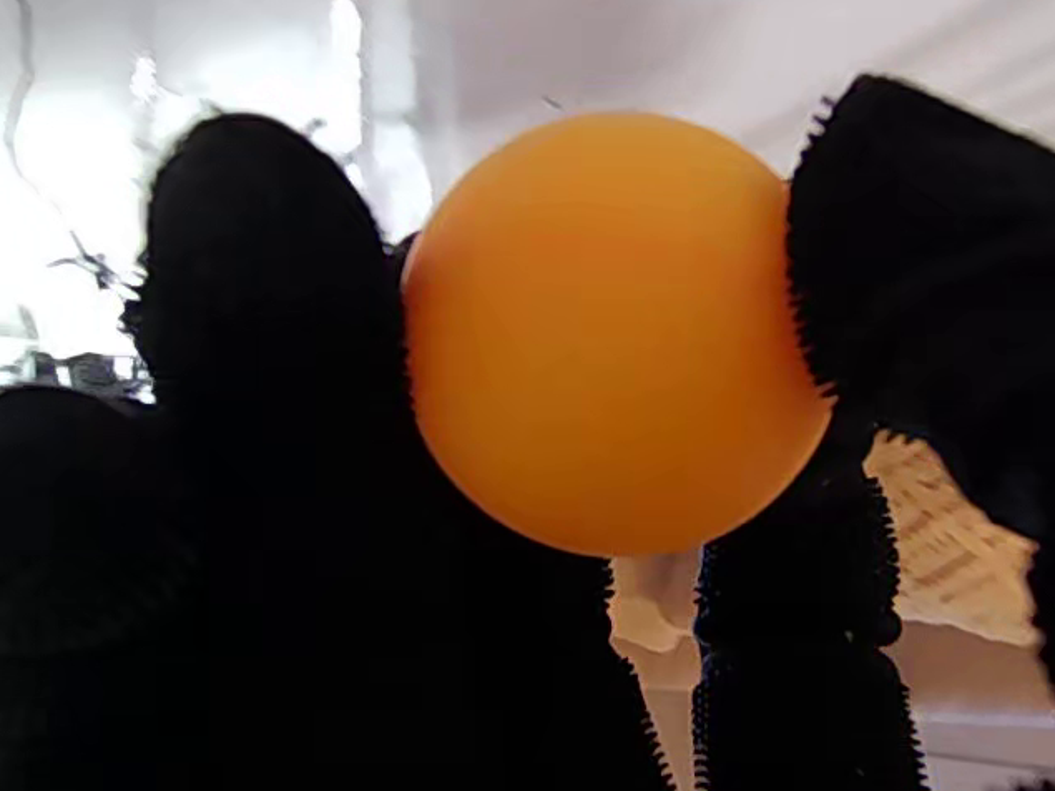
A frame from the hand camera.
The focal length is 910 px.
measured depth of the orange ball at x=622, y=409: 88 mm
width (the orange ball at x=622, y=409): 38 mm
